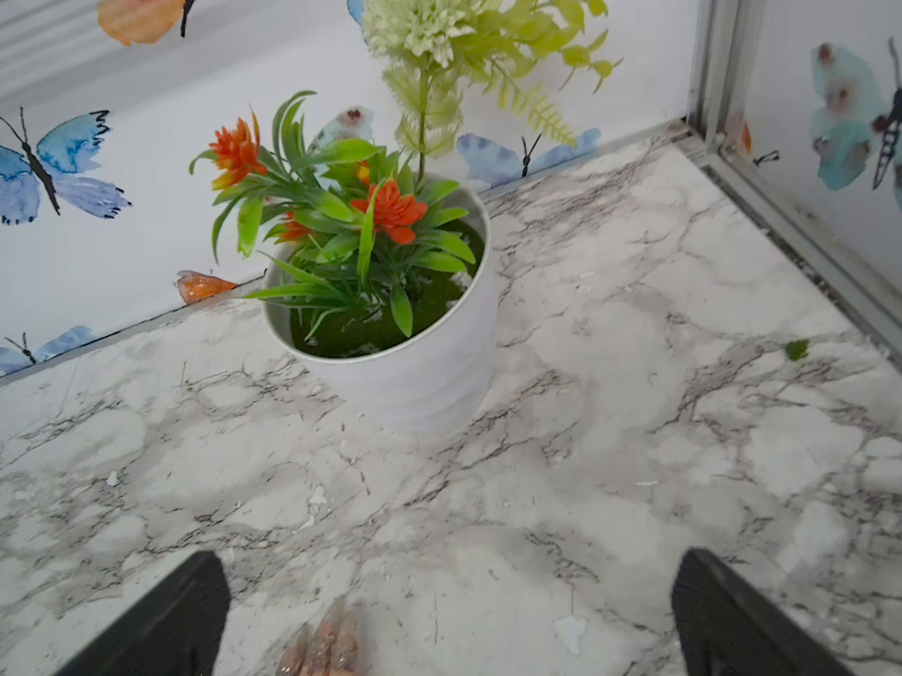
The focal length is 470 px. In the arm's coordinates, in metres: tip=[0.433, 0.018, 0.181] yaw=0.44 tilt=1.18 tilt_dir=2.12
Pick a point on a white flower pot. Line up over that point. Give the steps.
White flower pot: at (402, 375)
Spot straight below the gripper: (538, 673)
Offset right in the image ≈ -0.040 m
Offset up in the image ≈ 0.102 m
Image right, in the arm's axes = (cos(yaw), sin(yaw)) = (cos(0.44), sin(0.44)) = (0.905, 0.426)
Image up, in the arm's axes = (-sin(yaw), cos(yaw)) = (-0.426, 0.905)
Move = offset right · image right + offset up · image up = -0.040 · (0.905, 0.426) + 0.102 · (-0.426, 0.905) = (-0.080, 0.075) m
New position = tip + move = (0.433, 0.018) + (-0.080, 0.075) = (0.353, 0.093) m
Length of the move = √((-0.080)² + 0.075²) = 0.110 m
Lined up to begin with (within 0.02 m)? 0.110 ≥ 0.02, so no
